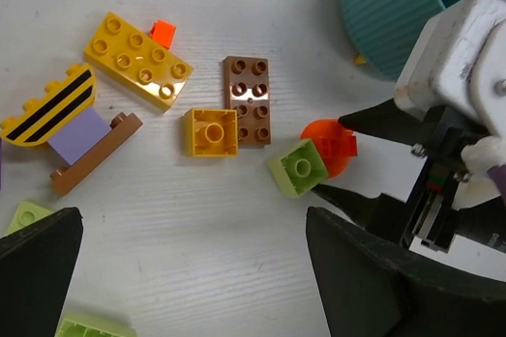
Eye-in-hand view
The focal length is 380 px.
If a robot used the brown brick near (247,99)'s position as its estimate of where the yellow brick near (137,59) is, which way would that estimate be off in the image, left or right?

Right

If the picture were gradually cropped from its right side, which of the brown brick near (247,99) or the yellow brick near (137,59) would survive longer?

The yellow brick

